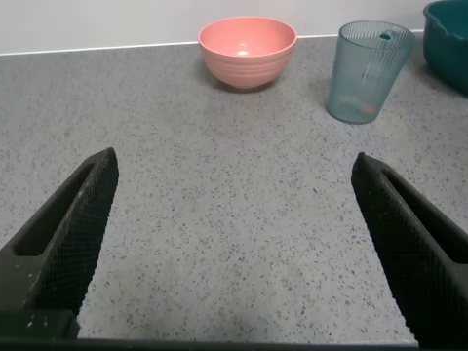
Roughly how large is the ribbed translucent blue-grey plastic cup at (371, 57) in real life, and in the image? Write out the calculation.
True span ≈ 13.2 cm
Edge pixels: (358, 122), (380, 21)
Apparent span = √((380 - 358)² + (122 - 21)²) = 103 px
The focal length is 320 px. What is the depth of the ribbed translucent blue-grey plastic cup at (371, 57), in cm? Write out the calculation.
Depth = focal length × true span / apparent span = 320 × 13.2 / 103 = 41.0 cm
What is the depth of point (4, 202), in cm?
35.9
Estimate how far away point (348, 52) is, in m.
0.370
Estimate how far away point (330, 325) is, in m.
0.251
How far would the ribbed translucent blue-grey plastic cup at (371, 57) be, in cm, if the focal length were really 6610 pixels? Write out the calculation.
Depth = focal length × true span / apparent span = 6610 × 13.2 / 103 = 847.1 cm
